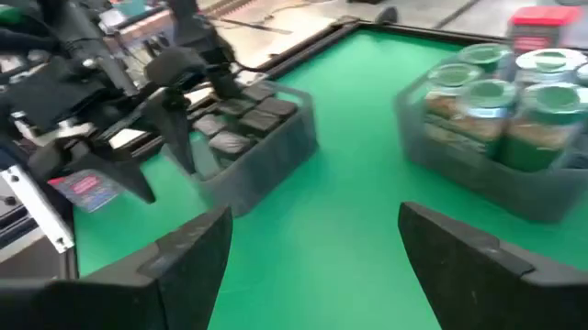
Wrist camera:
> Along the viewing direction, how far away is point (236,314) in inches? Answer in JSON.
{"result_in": 11.8}
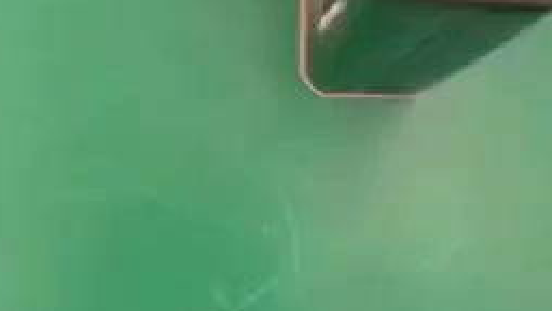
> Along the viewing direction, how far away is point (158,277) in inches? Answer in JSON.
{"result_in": 6.5}
